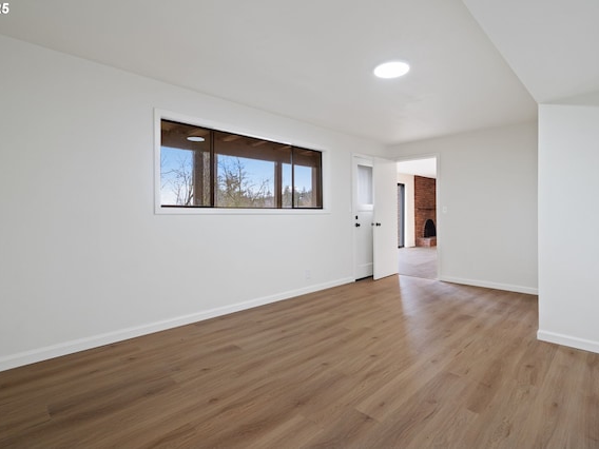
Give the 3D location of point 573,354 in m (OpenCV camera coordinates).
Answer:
(2.17, 1.03, 2.50)

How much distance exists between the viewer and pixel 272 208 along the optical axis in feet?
13.5

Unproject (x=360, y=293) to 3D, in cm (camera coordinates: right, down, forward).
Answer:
(86, 98, 444)

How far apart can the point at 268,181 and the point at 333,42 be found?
6.72ft

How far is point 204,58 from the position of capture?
8.56 feet

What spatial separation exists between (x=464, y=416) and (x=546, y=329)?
1628 mm

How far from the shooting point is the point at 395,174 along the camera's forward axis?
6014 mm

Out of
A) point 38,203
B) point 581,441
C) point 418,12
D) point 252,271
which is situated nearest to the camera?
point 581,441

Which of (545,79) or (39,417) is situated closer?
(39,417)

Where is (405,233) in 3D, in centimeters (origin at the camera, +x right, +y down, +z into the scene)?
(358, 31, 1064)

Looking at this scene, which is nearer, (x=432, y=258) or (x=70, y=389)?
(x=70, y=389)

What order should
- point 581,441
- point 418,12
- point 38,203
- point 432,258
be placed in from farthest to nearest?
point 432,258
point 38,203
point 418,12
point 581,441

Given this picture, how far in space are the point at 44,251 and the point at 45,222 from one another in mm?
222

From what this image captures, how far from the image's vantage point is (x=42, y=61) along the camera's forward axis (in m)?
2.43

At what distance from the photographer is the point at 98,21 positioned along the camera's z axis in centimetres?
211

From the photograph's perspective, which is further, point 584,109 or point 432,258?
point 432,258

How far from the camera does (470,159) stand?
196 inches

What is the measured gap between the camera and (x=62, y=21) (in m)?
2.10

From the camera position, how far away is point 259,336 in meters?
2.91

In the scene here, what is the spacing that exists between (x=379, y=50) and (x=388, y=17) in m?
0.41

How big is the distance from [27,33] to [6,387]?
96.5 inches

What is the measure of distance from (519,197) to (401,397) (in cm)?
393

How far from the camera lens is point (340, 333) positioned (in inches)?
117
